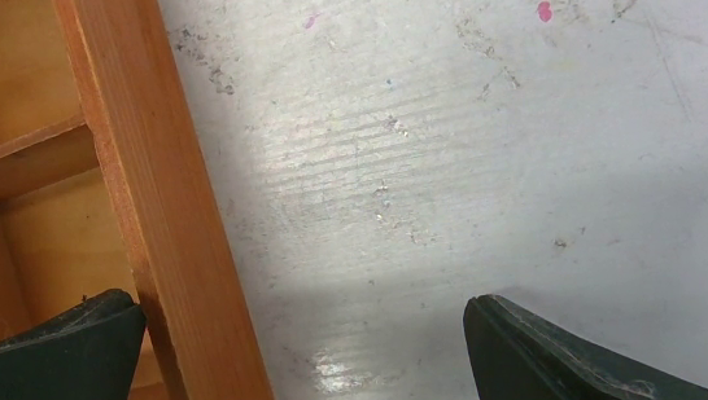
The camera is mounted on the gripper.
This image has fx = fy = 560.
The distance from the camera to the point at [1, 31] is 20.0 cm.
The point at [521, 109] and the point at [1, 31] are 18.4 cm apart.
From the viewpoint of this photo, the point at [86, 241] is 19.5 cm away.
The camera sees the point at [298, 324] at a depth of 18.2 cm.
Comparing the point at [114, 337] and the point at [521, 109], the more distant object is the point at [521, 109].
The point at [114, 337] and the point at [508, 12] sit about 13.7 cm from each other.
